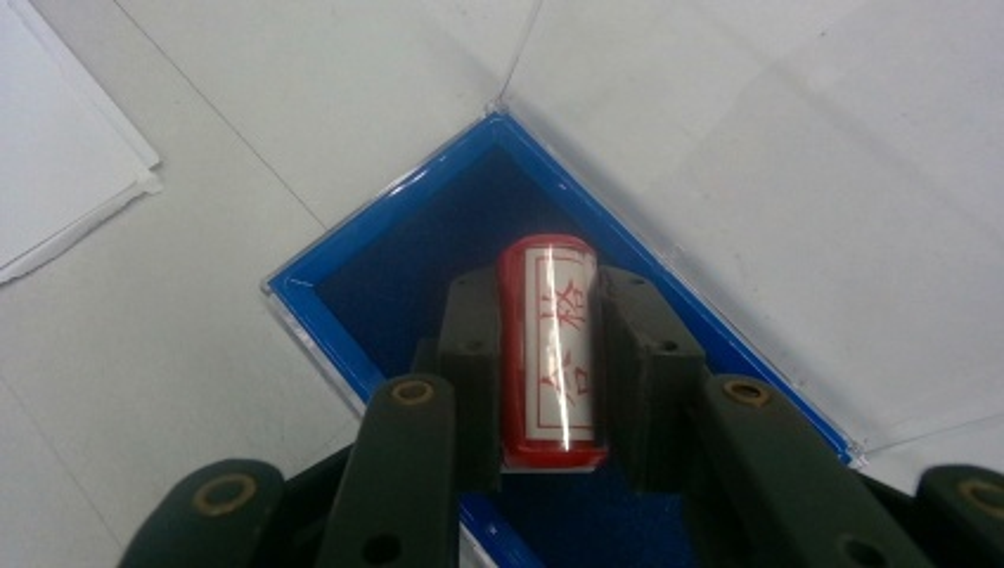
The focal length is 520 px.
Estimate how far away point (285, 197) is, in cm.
15.9
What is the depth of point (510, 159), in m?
0.149
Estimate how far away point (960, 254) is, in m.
0.163
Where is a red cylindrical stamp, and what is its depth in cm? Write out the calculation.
Position in the image: (552, 372)
Edges: (548, 235), (554, 466)
Span in the image = √((554 − 548)² + (466 − 235)²) = 231 px
Physical span ≈ 4.0 cm
Depth = focal length × physical span / span in the image = 520 × 4.0 / 231 = 9.0 cm
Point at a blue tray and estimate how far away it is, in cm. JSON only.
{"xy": [361, 289], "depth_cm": 13.5}
